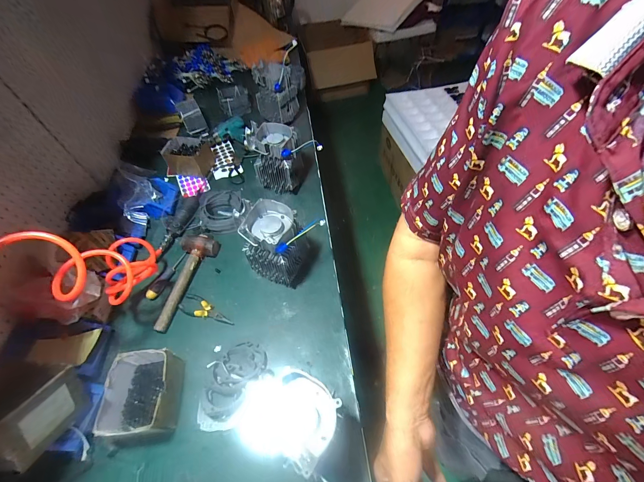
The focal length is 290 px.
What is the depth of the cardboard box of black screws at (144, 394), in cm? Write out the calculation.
Opposite edges: (102, 397), (182, 397)
Actual size across the line of sight ≈ 16.6 cm
Size in pixels = 182 - 102 = 80 px
Distance = focal length · actual size / size in pixels = 290 · 16.6 / 80 = 60.2 cm
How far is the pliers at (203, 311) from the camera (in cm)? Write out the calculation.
Opposite edges: (178, 307), (234, 323)
Actual size across the line of sight ≈ 14.8 cm
Size in pixels = √((234 - 178)² + (323 - 307)²) = 58 px
Distance = focal length · actual size / size in pixels = 290 · 14.8 / 58 = 74.0 cm
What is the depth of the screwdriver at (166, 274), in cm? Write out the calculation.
Opposite edges: (186, 252), (147, 299)
Actual size across the line of sight ≈ 17.1 cm
Size in pixels = √((186 - 147)² + (299 - 252)²) = 61 px
Distance = focal length · actual size / size in pixels = 290 · 17.1 / 61 = 81.3 cm
